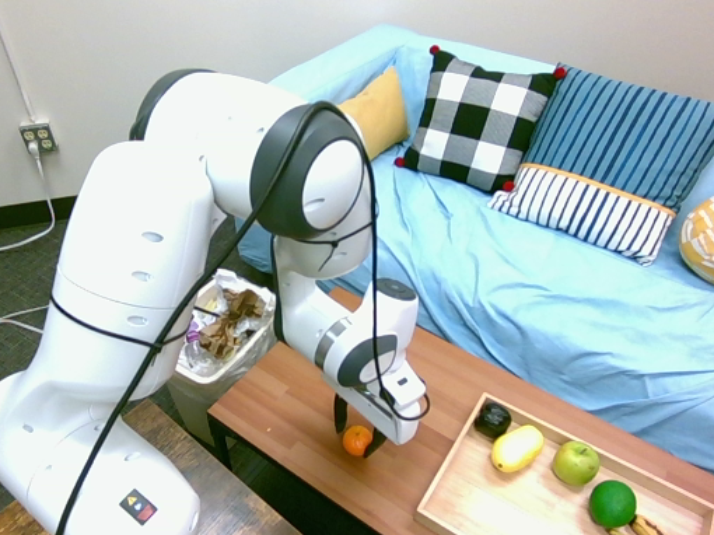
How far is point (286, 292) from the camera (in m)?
0.773
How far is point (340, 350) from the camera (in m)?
0.767
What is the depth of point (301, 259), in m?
0.634
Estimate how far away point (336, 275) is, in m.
0.629
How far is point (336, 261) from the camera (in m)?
0.604
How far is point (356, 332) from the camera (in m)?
0.770
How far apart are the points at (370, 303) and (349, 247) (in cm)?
22.0
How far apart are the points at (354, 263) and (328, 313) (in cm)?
19.6
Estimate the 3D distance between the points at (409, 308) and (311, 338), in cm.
14.9
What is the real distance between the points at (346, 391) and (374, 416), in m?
0.070
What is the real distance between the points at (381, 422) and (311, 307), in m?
0.245
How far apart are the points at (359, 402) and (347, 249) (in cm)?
42.1
